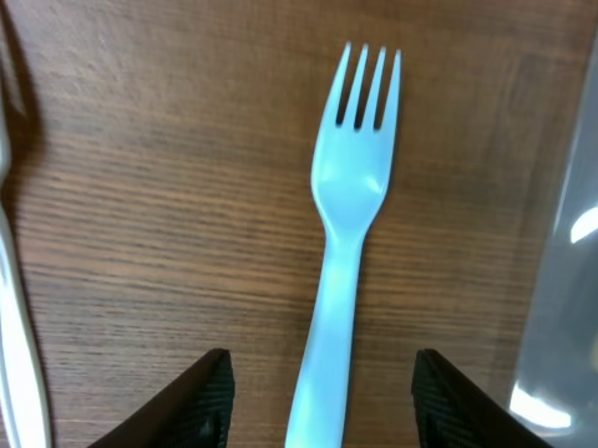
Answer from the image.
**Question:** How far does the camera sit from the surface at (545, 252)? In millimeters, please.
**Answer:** Approx. 145 millimeters.

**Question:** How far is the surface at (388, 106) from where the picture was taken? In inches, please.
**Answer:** Approx. 5.0 inches.

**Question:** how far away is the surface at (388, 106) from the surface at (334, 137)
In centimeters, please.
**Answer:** Approx. 2.0 centimeters.

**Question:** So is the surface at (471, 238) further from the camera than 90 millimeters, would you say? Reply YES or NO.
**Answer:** YES.

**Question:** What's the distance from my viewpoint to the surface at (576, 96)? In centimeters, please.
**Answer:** Approx. 13.1 centimeters.

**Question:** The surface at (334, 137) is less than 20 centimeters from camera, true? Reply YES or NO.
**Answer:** YES.

